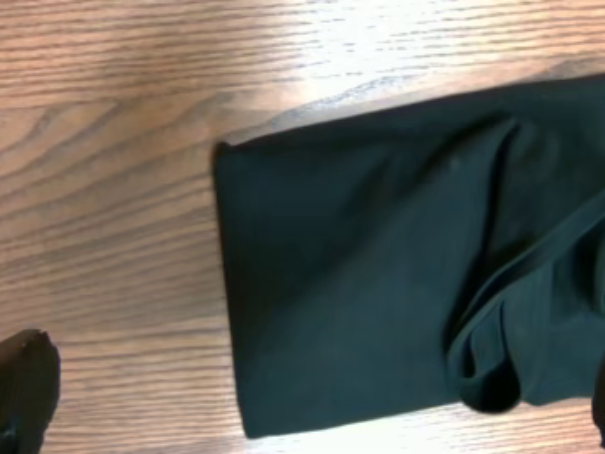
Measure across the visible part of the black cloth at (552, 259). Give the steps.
Actual size ≈ 18.1 cm
Edges: (547, 81), (556, 398)
Size in the image = sqrt((556 - 547)^2 + (398 - 81)^2) = 317 px
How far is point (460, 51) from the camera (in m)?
0.288
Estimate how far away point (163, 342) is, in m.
0.301
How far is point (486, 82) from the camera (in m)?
0.292
